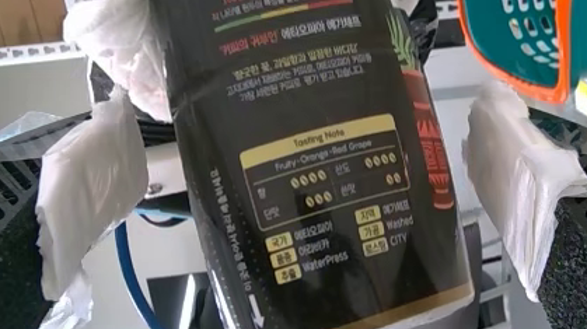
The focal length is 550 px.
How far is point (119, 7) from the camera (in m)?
0.138
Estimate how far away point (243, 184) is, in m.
0.120
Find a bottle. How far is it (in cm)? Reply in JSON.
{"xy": [313, 151], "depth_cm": 11.9}
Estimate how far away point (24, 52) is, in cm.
103.6
